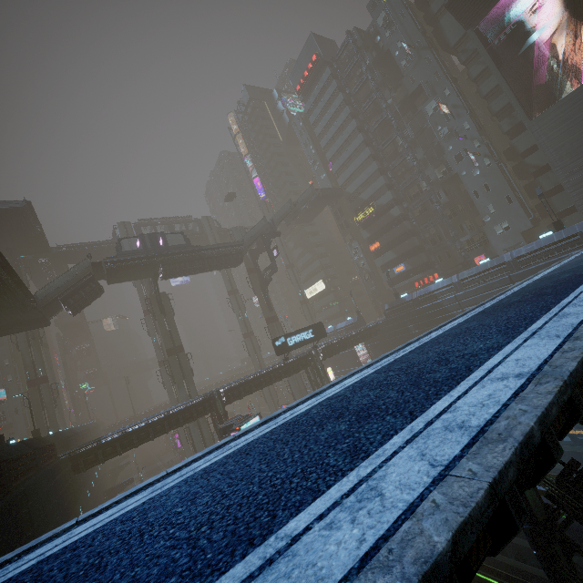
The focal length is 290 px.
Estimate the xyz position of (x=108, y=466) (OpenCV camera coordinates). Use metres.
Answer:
(-36.26, 34.82, 57.88)

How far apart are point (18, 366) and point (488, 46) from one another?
10291cm

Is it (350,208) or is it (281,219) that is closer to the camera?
(281,219)

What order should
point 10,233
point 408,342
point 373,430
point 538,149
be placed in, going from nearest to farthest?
point 373,430, point 408,342, point 538,149, point 10,233

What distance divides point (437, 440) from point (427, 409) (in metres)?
0.79

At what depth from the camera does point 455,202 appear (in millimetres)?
46375

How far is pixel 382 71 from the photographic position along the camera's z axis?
5066 cm

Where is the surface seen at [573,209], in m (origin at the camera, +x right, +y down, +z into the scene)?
(34.46, -9.96, 35.62)

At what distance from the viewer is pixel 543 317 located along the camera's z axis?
5.32 metres

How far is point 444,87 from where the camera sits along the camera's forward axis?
139 ft

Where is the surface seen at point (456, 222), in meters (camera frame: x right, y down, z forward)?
(26.21, -10.90, 46.22)

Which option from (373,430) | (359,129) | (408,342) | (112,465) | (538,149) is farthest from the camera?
(112,465)

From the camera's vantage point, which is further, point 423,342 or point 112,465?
point 112,465

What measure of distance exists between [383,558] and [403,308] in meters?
43.0

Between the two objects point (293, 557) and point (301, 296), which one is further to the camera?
point (301, 296)

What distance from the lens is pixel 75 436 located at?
107 ft

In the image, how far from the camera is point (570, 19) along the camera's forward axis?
42750mm

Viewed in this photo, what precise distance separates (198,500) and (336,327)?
2060 inches

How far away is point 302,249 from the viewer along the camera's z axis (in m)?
75.2

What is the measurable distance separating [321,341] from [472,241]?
3145 cm

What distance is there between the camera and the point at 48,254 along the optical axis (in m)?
46.9

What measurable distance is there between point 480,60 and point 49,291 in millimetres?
60397

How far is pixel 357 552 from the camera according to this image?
1659 millimetres
